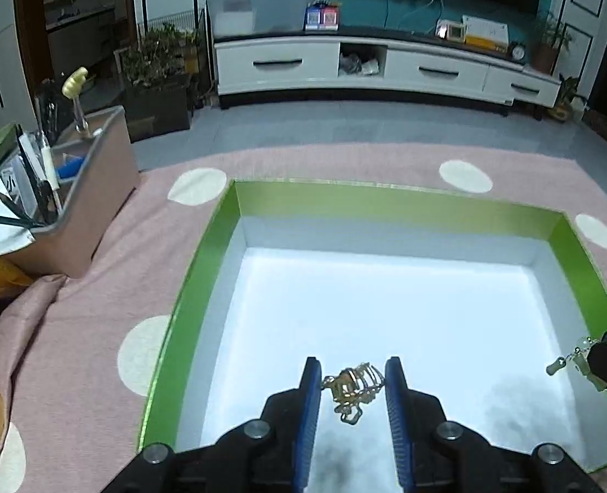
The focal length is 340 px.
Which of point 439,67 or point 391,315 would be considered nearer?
point 391,315

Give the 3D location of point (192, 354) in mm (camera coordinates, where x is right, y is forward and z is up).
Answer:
(-66, 182, -61)

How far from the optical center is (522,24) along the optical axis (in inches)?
58.40

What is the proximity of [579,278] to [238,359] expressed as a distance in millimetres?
265

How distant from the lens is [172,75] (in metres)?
1.521

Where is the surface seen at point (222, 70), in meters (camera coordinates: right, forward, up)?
(-0.425, 1.481, 0.874)

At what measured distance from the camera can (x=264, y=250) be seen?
11.47 inches

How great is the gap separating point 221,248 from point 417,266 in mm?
161

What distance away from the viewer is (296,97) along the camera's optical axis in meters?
1.655

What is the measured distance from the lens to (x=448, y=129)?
1.502 m

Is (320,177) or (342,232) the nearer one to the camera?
(342,232)

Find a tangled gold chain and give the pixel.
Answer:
[353,386]

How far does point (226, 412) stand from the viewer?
0.193 m

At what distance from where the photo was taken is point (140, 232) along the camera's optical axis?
12.68 inches

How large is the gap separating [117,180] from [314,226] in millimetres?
243

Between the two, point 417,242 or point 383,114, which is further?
point 383,114

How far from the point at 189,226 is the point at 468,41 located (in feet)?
6.784

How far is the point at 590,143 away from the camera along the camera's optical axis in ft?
5.444
